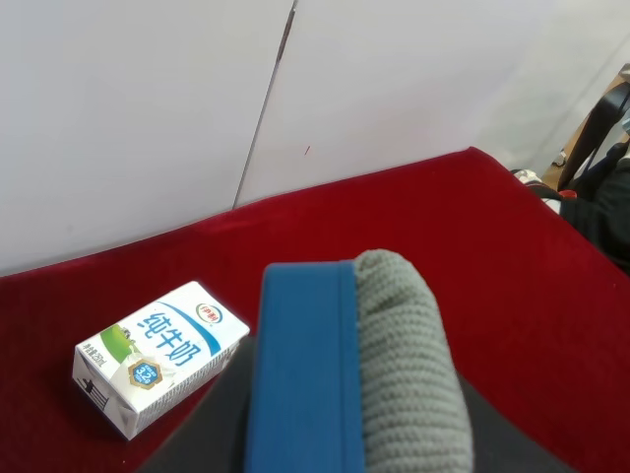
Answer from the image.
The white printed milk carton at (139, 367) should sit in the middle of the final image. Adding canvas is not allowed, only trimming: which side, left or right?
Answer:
right
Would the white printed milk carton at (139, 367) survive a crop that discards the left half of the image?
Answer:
no
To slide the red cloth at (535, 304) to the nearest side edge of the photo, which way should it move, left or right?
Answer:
right
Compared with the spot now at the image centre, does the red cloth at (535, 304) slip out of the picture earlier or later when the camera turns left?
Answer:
earlier
